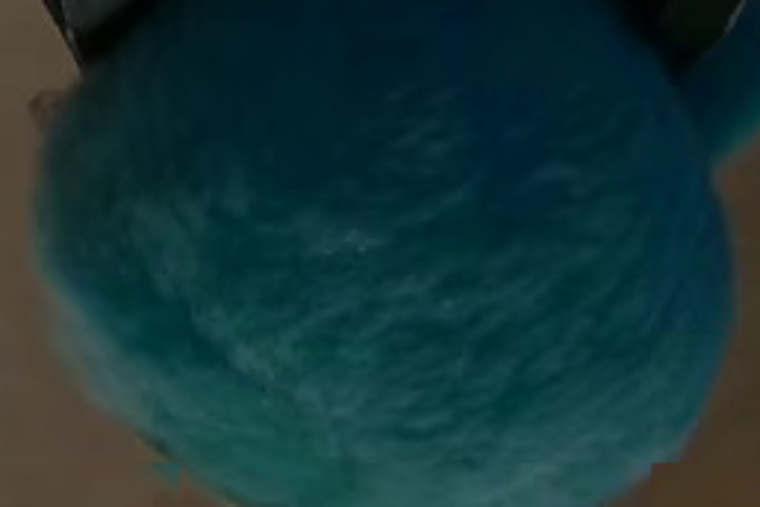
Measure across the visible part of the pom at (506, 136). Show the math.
Real size: about 4.6 cm
Opposite edges: (131, 33), (719, 196)
Size in pixels = sqrt((719 - 131)^2 + (196 - 33)^2) = 610 px
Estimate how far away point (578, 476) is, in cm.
9.2
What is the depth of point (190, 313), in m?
0.084
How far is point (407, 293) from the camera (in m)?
0.079
